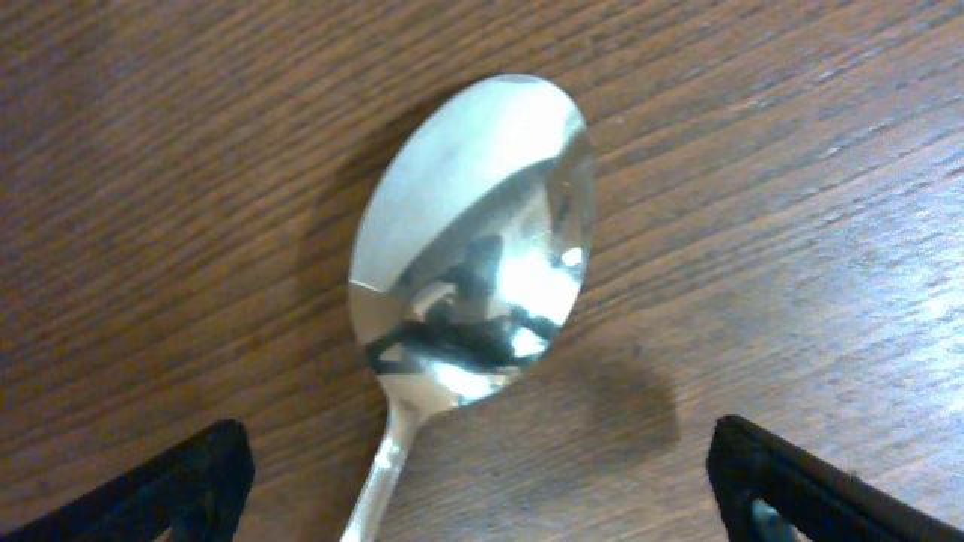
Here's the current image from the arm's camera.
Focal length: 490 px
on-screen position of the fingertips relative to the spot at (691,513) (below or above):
Above
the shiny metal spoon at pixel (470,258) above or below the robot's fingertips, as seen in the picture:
Above
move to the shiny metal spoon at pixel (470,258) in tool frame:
Left 0.00 m, up 0.03 m, forward 0.01 m
